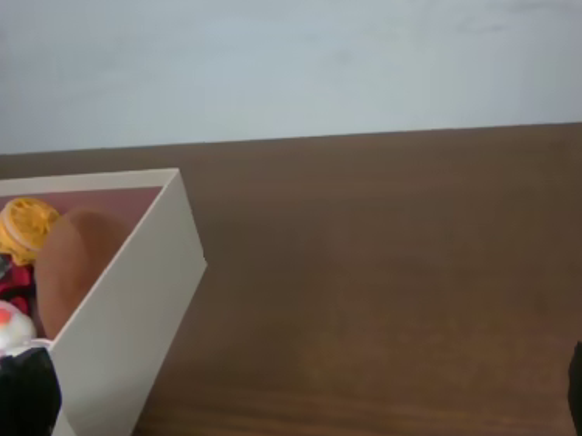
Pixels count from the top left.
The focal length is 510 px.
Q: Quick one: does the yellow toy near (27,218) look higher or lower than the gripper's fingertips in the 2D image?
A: In the 2D image, the yellow toy near (27,218) appears higher than the gripper's fingertips.
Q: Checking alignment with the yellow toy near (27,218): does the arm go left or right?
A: It's left for the yellow toy near (27,218).
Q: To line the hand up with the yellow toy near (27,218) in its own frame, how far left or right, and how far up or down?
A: Move 20.7 cm to the left and 10.5 cm down.
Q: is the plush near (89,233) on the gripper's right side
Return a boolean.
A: false
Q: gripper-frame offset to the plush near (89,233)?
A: The TCP reaches the plush near (89,233) after a tool-frame translation of 14.1 cm to the left, 9.3 cm down and 21.9 cm forward.
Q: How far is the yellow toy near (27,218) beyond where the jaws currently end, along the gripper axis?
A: 26.2 cm in the pointing direction.
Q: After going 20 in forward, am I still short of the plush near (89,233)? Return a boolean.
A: false
